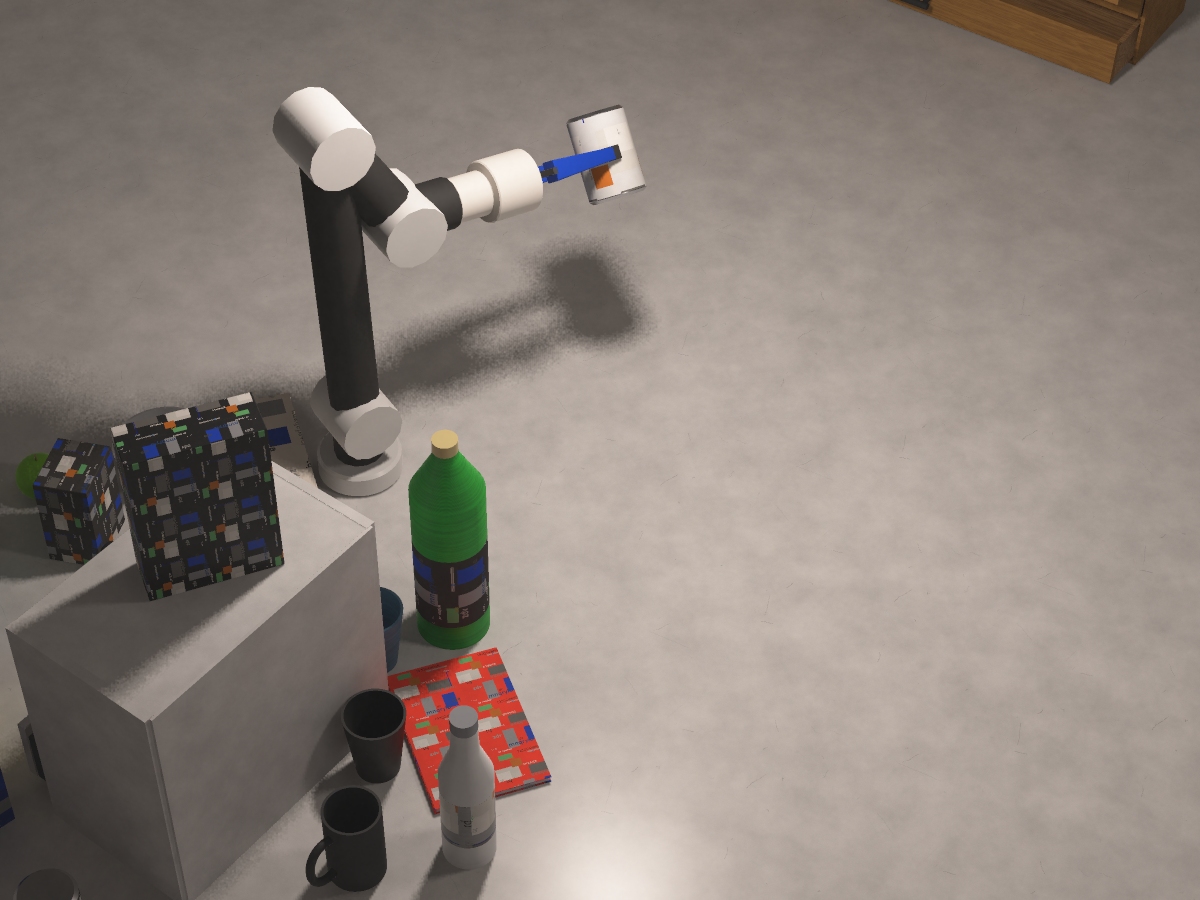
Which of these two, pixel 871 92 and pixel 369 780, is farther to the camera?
pixel 871 92

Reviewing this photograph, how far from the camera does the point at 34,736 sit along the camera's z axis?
2.415 meters

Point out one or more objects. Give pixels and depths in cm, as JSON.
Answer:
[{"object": "mug", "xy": [350, 840], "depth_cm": 238.1}]

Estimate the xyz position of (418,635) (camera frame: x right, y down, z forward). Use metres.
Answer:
(-0.218, 0.223, 2.706)

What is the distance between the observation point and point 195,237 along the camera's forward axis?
322.3 cm

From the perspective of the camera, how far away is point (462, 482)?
8.273 ft

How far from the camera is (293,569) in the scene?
2350mm

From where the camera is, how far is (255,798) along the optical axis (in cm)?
244.9

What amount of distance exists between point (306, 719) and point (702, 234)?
1.092 meters

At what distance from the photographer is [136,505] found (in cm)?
221.6

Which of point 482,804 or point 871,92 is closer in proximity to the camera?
point 482,804

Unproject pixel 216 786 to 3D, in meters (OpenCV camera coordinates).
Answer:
(-0.403, 0.353, 2.368)

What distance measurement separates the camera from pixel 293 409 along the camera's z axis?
2941 millimetres

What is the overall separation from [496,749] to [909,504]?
25.62 inches

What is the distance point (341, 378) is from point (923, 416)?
781 millimetres

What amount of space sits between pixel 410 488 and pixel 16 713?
0.535 meters

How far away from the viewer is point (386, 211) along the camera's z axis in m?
2.589

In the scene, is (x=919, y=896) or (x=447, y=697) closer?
(x=919, y=896)
